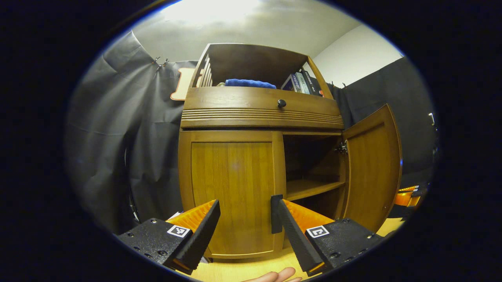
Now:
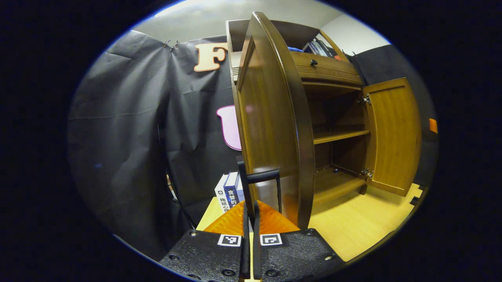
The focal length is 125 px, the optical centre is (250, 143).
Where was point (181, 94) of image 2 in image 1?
[153, 122]
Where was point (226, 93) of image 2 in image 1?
hidden
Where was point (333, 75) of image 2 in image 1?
[305, 120]
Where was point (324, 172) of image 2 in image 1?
hidden
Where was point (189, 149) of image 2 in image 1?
[151, 180]
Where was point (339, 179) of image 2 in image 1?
hidden
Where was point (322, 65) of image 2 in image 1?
[293, 107]
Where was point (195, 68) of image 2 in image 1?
[172, 95]
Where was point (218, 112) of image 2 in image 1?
hidden
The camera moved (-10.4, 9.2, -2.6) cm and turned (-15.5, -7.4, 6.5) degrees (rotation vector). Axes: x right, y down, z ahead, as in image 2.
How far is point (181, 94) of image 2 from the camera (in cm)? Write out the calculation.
In image 1: (153, 122)
Lens distortion: too large to triangulate
Estimated depth ≈ 59.3 cm
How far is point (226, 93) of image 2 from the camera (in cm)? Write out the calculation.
In image 1: hidden, so can't triangulate
Estimated depth ≈ 67.2 cm
